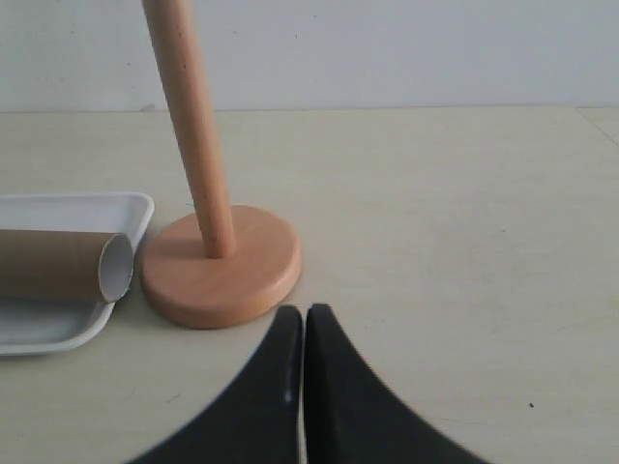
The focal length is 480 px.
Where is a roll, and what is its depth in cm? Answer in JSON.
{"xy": [45, 265], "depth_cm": 32.9}
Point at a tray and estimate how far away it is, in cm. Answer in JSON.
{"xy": [42, 328], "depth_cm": 34.7}
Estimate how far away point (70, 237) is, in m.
0.341
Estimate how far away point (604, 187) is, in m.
0.494
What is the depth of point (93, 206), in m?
0.471
